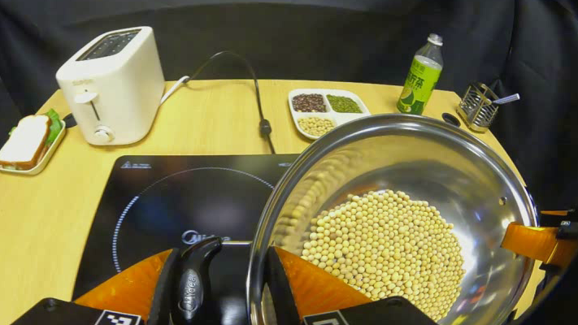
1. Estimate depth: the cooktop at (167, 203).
About 9.9 in
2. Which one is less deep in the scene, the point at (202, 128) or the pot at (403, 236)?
The pot at (403, 236)
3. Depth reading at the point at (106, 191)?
About 9.7 in
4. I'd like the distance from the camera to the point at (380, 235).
About 8.5 in
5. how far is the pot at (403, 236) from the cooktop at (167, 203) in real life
About 9.5 in
